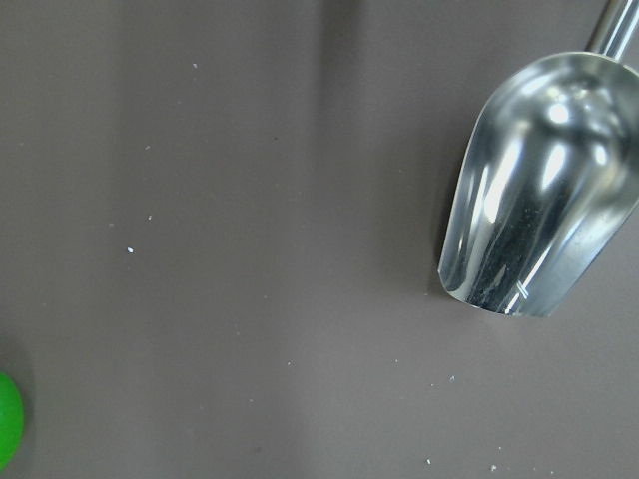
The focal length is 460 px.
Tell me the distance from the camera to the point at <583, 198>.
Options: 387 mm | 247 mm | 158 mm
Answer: 247 mm
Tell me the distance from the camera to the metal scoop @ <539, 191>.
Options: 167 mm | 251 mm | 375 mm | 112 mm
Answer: 251 mm
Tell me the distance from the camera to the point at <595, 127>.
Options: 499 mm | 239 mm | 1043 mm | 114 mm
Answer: 239 mm
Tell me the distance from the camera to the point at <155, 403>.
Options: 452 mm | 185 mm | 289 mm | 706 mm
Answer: 289 mm
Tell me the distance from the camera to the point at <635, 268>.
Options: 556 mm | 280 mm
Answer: 280 mm
